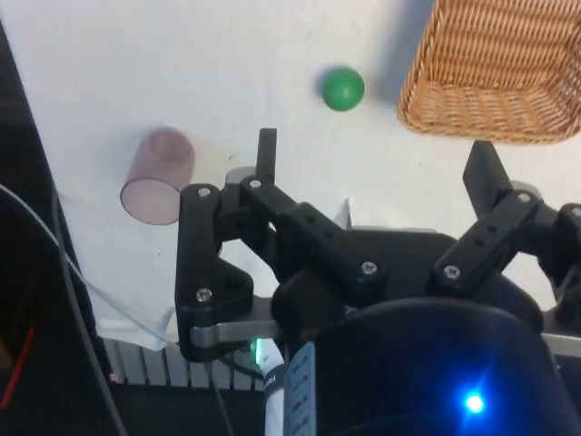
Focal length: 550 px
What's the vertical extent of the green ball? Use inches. 1.6 in.
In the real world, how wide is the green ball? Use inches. 1.6 in.
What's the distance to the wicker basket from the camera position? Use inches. 22.1 in.
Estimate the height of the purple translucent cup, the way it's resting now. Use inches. 4.0 in.
